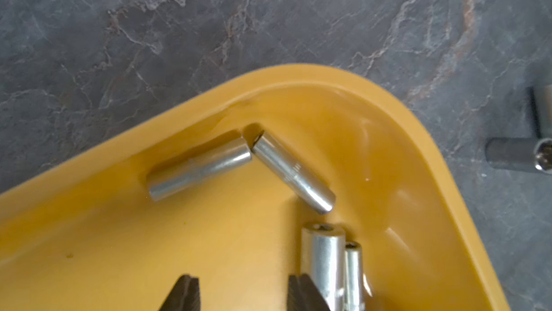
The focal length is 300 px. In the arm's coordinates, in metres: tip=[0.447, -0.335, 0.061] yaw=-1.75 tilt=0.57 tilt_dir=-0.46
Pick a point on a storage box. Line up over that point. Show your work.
Storage box: pixel (433, 199)
Going straight down, the gripper lands at: (224, 239)
Gap right in the picture: about 0.059 m
Gap up in the picture: about 0.025 m
Picture right, in the arm's axes = (cos(yaw), sin(yaw)) = (cos(-1.75), sin(-1.75)) = (-0.178, -0.984)
Picture up, in the arm's axes = (-sin(yaw), cos(yaw)) = (0.984, -0.178)
Move = gap right * picture right + gap up * picture up = 0.059 * (-0.178, -0.984) + 0.025 * (0.984, -0.178) = (0.014, -0.063) m
New position = tip + move = (0.447, -0.335) + (0.014, -0.063) = (0.461, -0.398) m
Distance to move = sqrt(0.014^2 + (-0.063)^2) = 0.065 m
Lined up to begin with (within 0.02 m)? 0.065 >= 0.02, so no
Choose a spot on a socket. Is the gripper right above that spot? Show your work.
Socket: pixel (322, 254)
Going straight down, the gripper lands at: (224, 239)
Gap right in the picture: about 0.041 m
Gap up in the picture: about -0.005 m
Picture right, in the arm's axes = (cos(yaw), sin(yaw)) = (cos(-1.75), sin(-1.75)) = (-0.178, -0.984)
Picture up, in the arm's axes = (-sin(yaw), cos(yaw)) = (0.984, -0.178)
Move = gap right * picture right + gap up * picture up = 0.041 * (-0.178, -0.984) + (-0.005) * (0.984, -0.178) = (-0.012, -0.039) m
New position = tip + move = (0.447, -0.335) + (-0.012, -0.039) = (0.435, -0.374) m
Distance to move = sqrt((-0.012)^2 + (-0.039)^2) = 0.041 m
Lined up (within 0.02 m)? 0.041 >= 0.02, so no
